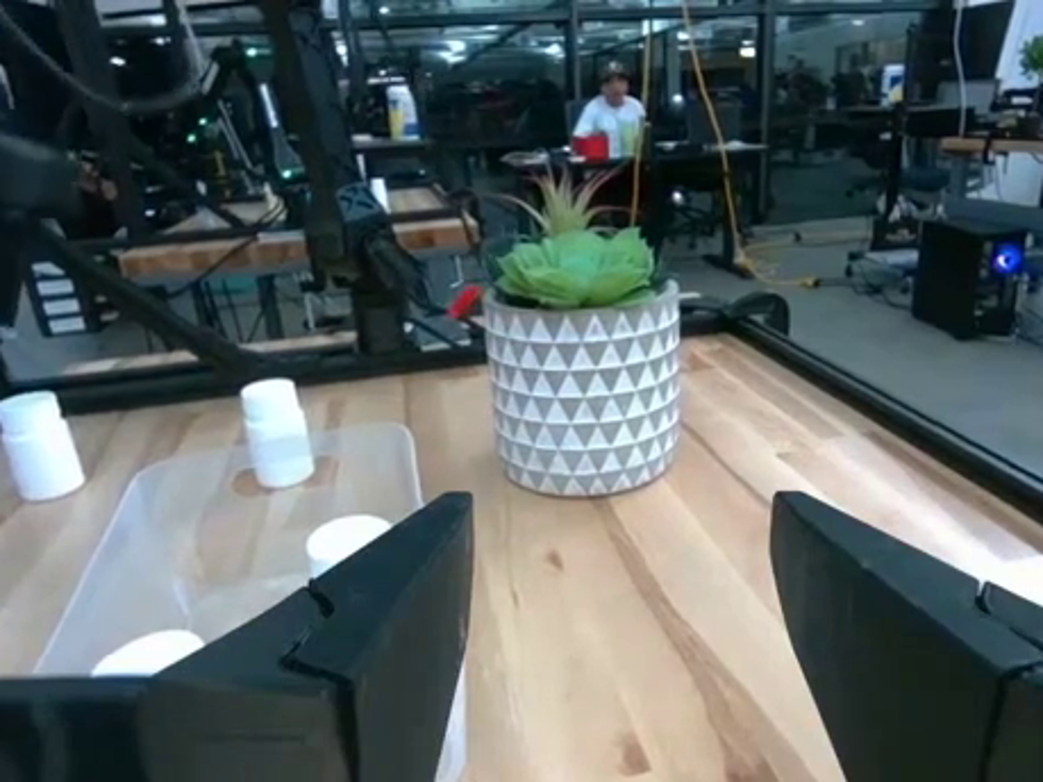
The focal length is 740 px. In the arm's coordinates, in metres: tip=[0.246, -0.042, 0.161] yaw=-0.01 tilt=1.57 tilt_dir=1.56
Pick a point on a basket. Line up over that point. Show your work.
Basket: pixel (235, 558)
Going straight down, the gripper lands: below the picture
Offset right in the picture ≈ -0.224 m
Offset up in the picture ≈ 0.284 m
Picture right, in the arm's axes = (cos(yaw), sin(yaw)) = (cos(-0.01), sin(-0.01)) = (1.000, -0.010)
Picture up, in the arm's axes = (-sin(yaw), cos(yaw)) = (0.010, 1.000)
Move = offset right * picture right + offset up * picture up = -0.224 * (1.000, -0.010) + 0.284 * (0.010, 1.000) = (-0.221, 0.286) m
Target = tip + move = (0.246, -0.042) + (-0.221, 0.286) = (0.025, 0.244) m
Length of the move = sqrt((-0.221)^2 + 0.286^2) = 0.361 m
Lined up before moving (within 0.02 m)? 0.361 >= 0.02, so no
